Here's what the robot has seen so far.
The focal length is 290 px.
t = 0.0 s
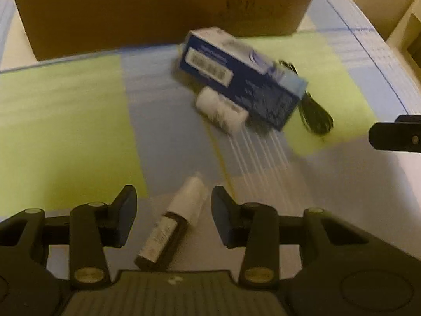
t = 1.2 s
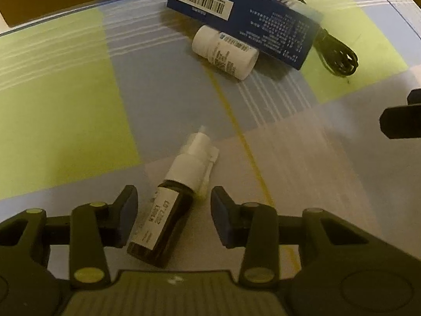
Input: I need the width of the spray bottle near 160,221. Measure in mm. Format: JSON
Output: {"result_mm": 22}
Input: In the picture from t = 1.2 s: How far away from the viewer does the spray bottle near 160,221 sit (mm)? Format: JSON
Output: {"result_mm": 151}
